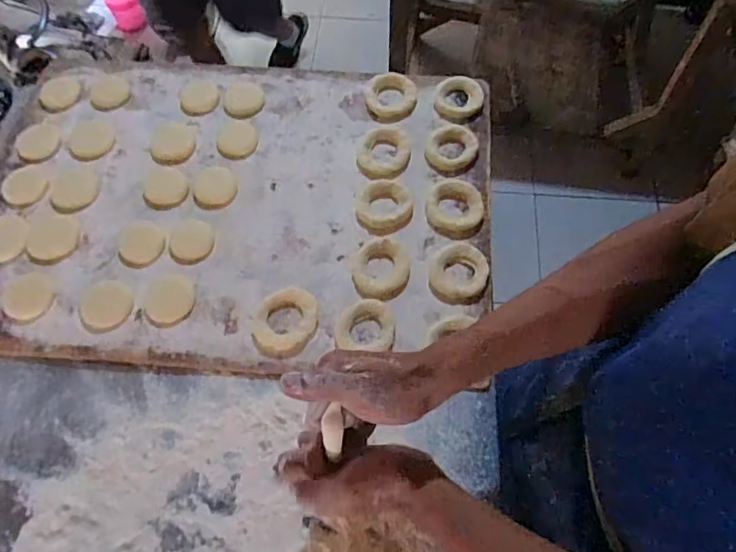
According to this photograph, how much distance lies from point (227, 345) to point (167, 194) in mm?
212

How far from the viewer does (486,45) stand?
6.040 ft

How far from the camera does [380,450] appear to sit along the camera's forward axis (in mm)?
430

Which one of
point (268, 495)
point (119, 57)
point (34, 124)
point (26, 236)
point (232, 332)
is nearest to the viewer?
point (268, 495)

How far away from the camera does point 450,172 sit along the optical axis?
2.142 feet

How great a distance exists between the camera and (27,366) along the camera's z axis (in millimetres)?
577

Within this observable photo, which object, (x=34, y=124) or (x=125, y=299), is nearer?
(x=125, y=299)

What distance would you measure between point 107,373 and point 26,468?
10.8cm

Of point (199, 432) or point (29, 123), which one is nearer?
point (199, 432)

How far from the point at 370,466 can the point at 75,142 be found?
55.3 cm

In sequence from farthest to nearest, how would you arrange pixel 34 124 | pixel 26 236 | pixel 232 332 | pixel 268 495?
pixel 34 124 → pixel 26 236 → pixel 232 332 → pixel 268 495

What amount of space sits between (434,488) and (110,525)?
0.304 metres

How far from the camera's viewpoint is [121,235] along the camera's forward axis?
62.9 cm

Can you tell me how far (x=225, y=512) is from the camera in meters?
0.505

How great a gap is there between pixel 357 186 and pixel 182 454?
340 mm

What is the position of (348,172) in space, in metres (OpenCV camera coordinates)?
(-0.023, -0.123, 0.650)

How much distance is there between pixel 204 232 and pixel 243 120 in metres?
0.164

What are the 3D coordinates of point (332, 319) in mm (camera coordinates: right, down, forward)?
(-36, 45, 575)

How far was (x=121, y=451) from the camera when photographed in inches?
21.08

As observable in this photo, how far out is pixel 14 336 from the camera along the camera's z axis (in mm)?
587

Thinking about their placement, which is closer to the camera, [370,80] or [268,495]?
[268,495]

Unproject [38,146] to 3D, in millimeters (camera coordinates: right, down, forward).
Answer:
(-404, -159, 694)

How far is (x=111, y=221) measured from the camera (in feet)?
2.101
